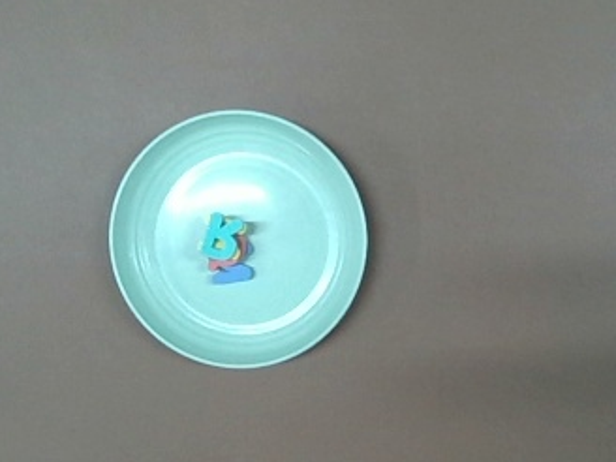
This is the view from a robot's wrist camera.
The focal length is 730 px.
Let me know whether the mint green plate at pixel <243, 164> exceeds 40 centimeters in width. no
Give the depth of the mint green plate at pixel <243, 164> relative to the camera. 57.7 centimeters
